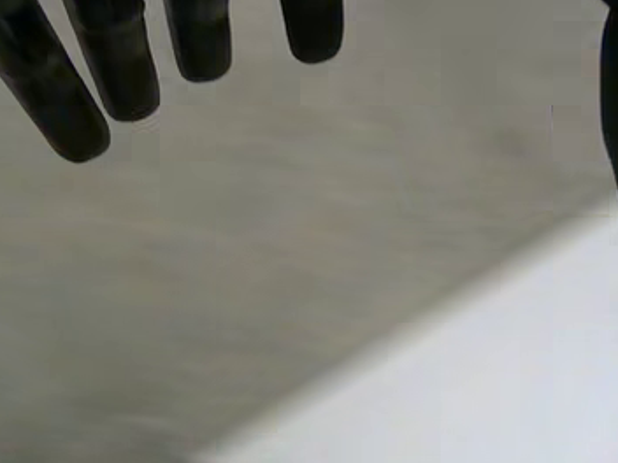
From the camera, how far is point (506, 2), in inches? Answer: 23.8 inches
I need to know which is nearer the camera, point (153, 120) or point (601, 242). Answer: Point (153, 120)
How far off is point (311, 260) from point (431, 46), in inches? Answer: 8.0 inches
